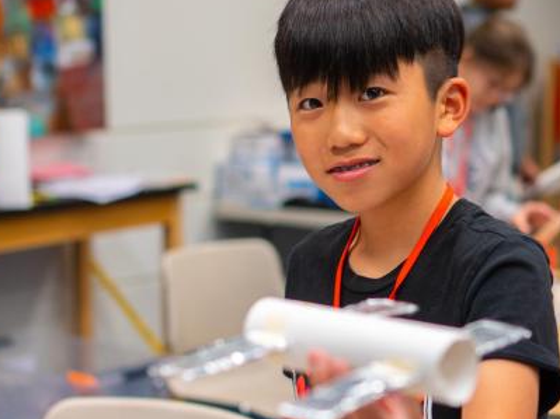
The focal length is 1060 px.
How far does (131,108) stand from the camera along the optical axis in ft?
14.1

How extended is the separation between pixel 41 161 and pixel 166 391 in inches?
49.5

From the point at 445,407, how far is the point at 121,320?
3546mm

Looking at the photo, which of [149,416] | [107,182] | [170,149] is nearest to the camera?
[149,416]

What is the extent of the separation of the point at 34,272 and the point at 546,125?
350 cm

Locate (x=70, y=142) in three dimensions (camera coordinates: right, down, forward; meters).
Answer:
(-0.80, -0.26, 4.12)

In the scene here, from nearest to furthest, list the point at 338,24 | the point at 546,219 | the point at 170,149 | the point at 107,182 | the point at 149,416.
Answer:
the point at 338,24, the point at 149,416, the point at 546,219, the point at 107,182, the point at 170,149

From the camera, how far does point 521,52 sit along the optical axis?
273 centimetres

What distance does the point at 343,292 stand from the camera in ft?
3.54

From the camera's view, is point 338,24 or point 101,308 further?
point 101,308

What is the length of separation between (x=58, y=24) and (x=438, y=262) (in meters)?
3.17

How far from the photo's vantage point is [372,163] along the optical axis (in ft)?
3.16

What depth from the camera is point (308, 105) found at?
992 mm

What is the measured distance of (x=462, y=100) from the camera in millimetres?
1043

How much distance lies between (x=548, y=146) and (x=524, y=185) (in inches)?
79.8

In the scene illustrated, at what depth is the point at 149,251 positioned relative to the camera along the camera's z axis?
449cm

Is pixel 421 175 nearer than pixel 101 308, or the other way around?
pixel 421 175

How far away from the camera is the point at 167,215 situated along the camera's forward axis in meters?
3.90

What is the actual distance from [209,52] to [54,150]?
90 centimetres

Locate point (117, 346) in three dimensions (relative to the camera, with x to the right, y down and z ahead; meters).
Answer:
(-0.59, 0.50, 3.92)

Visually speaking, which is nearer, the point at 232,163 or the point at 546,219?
the point at 546,219

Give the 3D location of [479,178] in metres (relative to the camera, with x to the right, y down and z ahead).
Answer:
(0.58, -0.09, 3.06)

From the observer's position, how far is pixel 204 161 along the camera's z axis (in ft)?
15.2
